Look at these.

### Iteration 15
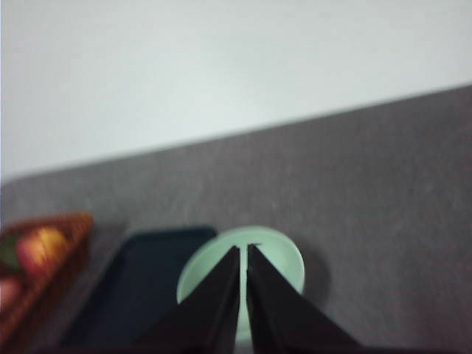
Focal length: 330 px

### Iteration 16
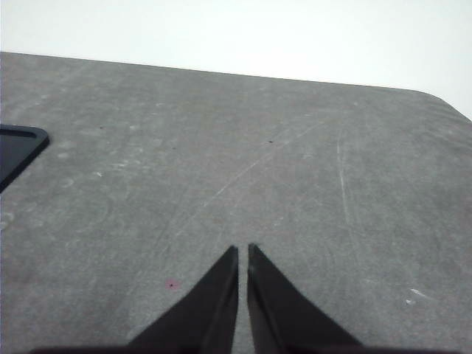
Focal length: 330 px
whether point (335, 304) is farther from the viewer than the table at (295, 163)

No.

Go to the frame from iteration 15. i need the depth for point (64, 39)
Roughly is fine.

0.70 metres.

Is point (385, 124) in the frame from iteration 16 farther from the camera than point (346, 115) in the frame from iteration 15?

No.

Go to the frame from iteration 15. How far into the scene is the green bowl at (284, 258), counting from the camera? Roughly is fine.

0.38 metres.

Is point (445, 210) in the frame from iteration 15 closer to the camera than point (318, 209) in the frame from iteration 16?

No.

